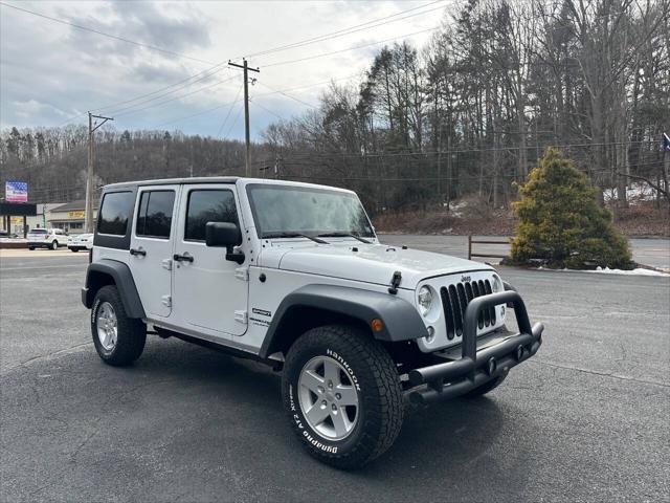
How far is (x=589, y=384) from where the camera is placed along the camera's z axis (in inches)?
184

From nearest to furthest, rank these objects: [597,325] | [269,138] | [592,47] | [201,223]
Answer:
[201,223]
[597,325]
[592,47]
[269,138]

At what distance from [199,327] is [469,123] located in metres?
50.2

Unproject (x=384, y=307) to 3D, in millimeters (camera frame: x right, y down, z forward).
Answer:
(290, 327, 2812)

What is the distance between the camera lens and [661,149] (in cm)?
3819

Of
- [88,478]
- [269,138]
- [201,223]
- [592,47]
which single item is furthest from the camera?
[269,138]

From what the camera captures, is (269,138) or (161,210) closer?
(161,210)

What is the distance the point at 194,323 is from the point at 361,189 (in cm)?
5031

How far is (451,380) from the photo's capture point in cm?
289

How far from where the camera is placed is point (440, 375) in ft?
8.92

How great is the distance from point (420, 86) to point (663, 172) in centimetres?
2548

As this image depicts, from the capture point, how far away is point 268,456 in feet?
10.4

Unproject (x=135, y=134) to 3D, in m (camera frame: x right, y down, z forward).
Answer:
(-24.49, -14.34, 59.16)

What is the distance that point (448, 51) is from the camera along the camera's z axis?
4738 centimetres

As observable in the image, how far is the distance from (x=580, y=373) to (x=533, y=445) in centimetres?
200

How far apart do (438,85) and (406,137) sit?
659 cm

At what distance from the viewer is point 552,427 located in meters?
3.67

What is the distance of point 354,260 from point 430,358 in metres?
0.82

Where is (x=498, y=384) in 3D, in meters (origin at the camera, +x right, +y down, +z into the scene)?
(1.41, 1.14, 4.13)

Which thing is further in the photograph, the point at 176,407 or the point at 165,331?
the point at 165,331

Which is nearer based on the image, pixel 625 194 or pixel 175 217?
pixel 175 217

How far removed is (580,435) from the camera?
353 cm

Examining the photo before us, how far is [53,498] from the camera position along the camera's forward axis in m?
2.70
